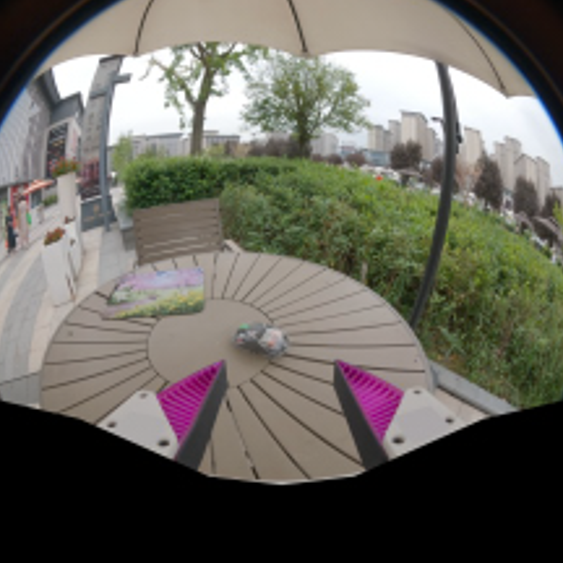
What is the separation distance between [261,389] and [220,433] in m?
0.099

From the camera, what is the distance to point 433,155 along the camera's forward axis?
14.393 ft

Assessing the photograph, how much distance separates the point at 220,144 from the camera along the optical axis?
5198 mm

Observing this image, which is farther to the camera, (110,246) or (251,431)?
(110,246)

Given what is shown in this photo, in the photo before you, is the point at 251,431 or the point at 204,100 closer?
the point at 251,431

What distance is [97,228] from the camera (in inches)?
146.71

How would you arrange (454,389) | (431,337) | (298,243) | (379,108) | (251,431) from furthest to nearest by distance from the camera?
(379,108)
(298,243)
(431,337)
(454,389)
(251,431)

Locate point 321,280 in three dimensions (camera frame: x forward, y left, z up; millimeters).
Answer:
(628, -112, 4)

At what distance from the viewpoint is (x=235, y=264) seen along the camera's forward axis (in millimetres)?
690

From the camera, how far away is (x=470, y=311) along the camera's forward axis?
1.187 metres

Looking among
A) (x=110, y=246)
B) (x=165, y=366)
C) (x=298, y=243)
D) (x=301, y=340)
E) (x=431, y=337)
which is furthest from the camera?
(x=110, y=246)

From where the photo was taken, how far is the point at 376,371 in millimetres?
353

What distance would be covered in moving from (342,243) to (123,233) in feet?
9.083

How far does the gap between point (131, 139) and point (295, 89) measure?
4.685m

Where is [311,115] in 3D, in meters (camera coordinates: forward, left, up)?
(5.457, -0.897, 4.944)

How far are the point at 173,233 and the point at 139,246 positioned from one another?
0.201m

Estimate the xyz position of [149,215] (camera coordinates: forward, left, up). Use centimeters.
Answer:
(102.7, 69.8, 35.0)

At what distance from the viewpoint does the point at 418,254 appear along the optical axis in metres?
1.415

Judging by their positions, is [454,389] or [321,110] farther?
[321,110]

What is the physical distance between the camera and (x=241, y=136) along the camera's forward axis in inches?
208.77

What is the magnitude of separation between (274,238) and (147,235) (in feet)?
5.679

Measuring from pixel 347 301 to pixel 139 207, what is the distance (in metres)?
3.477

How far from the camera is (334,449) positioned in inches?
9.29
